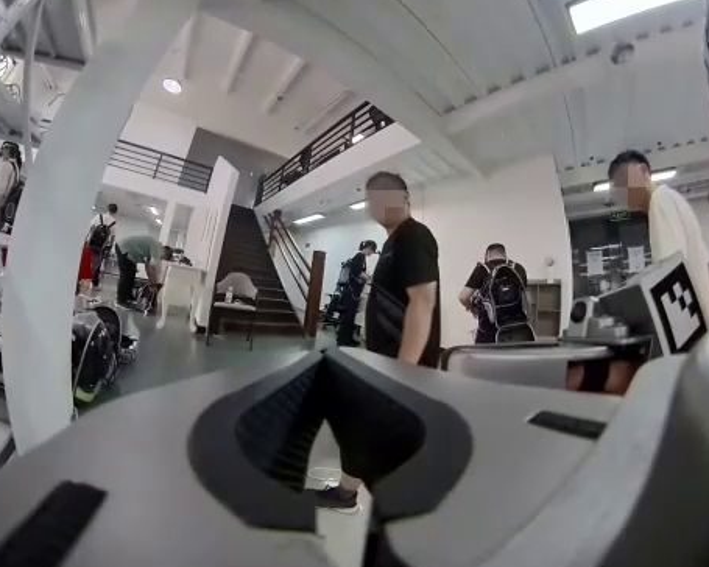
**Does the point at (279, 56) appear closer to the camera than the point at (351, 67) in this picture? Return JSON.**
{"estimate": false}

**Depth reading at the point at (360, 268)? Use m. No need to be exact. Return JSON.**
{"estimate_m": 2.9}

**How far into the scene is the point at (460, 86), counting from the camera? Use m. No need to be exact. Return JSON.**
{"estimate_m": 1.4}

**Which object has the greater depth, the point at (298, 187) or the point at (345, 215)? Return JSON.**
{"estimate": "point at (345, 215)"}

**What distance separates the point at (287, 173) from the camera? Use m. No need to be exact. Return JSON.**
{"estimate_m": 4.6}

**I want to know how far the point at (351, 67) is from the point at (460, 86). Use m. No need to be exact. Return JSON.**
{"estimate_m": 0.9}

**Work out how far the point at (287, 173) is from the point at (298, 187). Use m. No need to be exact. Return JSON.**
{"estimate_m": 1.2}

